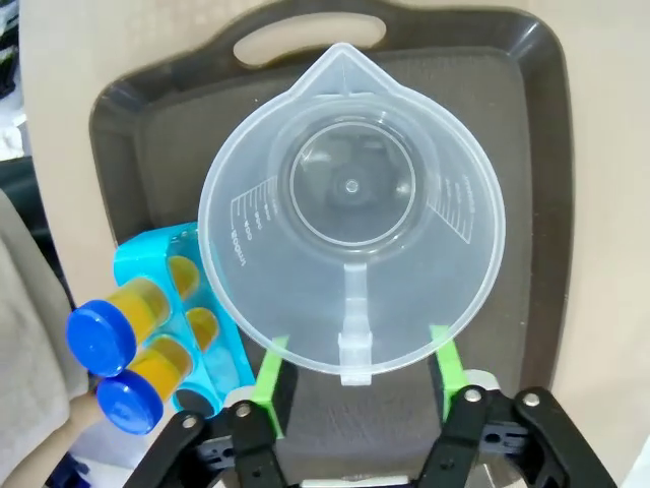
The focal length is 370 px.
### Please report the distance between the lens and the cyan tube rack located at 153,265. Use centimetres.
18.1 cm

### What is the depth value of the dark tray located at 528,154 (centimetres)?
20.2 cm

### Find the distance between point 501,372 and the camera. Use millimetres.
257 mm

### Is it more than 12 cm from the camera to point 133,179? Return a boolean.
True

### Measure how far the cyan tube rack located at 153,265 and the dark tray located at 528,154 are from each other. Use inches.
9.0 in

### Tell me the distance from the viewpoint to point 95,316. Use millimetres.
130 mm

